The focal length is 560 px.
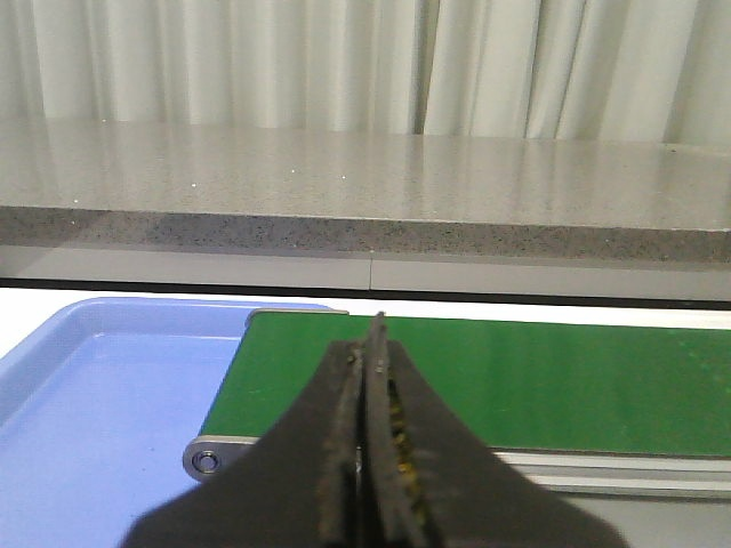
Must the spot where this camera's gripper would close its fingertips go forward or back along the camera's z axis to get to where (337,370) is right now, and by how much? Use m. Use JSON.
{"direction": "back", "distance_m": 0.020}

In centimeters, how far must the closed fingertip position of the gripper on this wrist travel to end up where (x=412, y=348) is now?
29.2

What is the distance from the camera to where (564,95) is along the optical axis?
3.413 ft

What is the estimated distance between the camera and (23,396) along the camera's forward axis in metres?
0.422

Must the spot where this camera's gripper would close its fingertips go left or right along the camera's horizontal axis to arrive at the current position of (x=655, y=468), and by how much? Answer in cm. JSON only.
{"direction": "right", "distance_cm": 15.6}

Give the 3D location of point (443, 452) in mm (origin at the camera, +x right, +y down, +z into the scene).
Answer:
(10, 25, 71)

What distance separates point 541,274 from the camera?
62.2 cm

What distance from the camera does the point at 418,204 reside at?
2.108 feet

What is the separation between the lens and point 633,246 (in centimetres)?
60.5

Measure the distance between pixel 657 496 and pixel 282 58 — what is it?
0.884m

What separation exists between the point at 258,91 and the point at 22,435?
0.749 m

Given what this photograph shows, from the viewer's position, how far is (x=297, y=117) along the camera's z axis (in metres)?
1.034

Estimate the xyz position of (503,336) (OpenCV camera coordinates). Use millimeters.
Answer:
(103, 64, 425)

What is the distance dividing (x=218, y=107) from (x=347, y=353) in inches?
39.13

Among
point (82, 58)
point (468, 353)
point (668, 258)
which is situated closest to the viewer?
point (468, 353)

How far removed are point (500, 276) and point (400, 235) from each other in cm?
12.3

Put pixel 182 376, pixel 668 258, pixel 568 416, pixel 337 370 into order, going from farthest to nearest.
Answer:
pixel 668 258, pixel 182 376, pixel 568 416, pixel 337 370

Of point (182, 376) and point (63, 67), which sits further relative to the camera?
point (63, 67)

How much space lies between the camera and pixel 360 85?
3.320 ft

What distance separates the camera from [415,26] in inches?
38.55

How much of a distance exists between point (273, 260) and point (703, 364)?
406 mm

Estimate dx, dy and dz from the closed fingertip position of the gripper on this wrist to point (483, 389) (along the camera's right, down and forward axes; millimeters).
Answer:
(75, 55, 243)

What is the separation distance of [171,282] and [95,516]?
322 mm

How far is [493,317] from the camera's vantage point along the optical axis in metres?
0.594

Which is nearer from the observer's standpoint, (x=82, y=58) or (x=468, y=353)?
(x=468, y=353)

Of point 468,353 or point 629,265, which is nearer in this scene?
point 468,353

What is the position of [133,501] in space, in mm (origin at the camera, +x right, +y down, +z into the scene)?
(-141, 151, 343)
